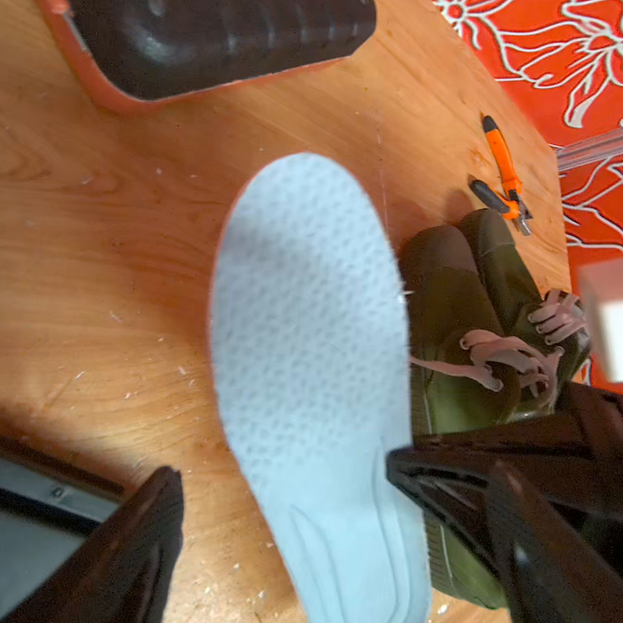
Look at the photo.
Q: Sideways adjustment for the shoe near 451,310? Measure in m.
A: Right 0.093 metres.
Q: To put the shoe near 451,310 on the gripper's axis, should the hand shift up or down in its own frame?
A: Down.
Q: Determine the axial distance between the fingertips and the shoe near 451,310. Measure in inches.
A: 7.9 inches.
